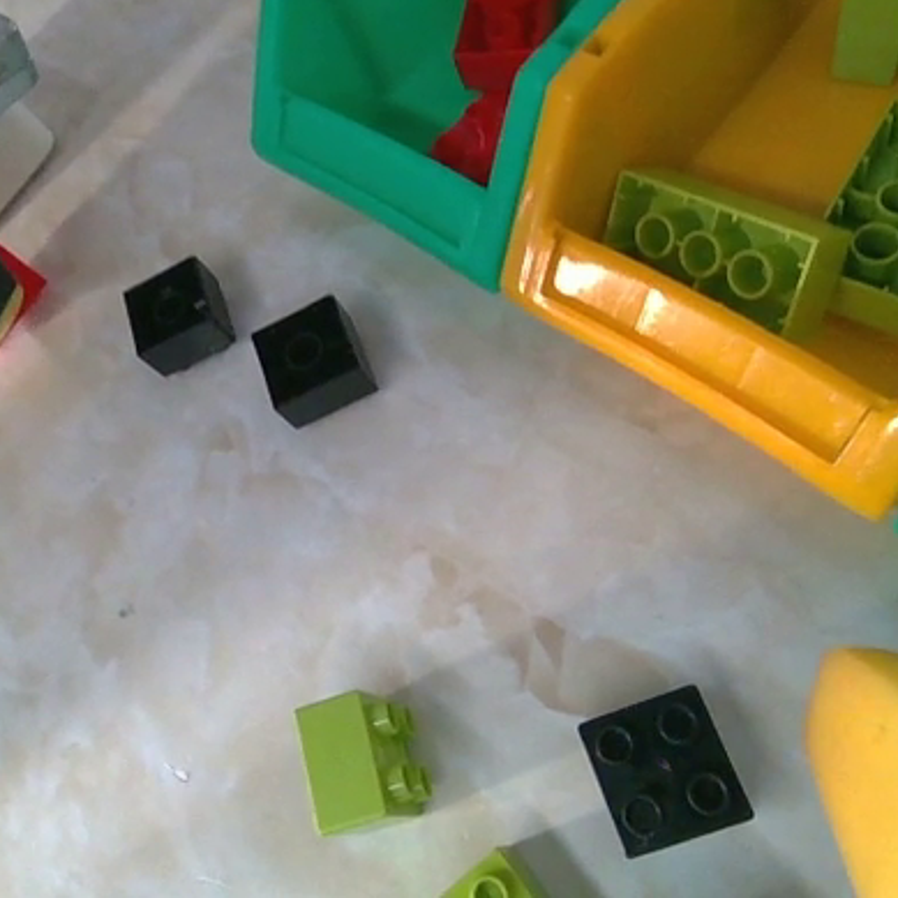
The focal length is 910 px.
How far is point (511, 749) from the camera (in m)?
0.250
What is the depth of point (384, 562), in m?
0.286
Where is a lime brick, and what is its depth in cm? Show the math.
Location: (361, 760)
Edge pixels: (344, 693), (379, 822)
Apparent span = √((379 - 344)² + (822 - 693)²) = 134 px
Physical span ≈ 3.2 cm
Distance = focal length × physical span / apparent span = 910 × 3.2 / 134 = 21.7 cm
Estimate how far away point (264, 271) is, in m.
0.354
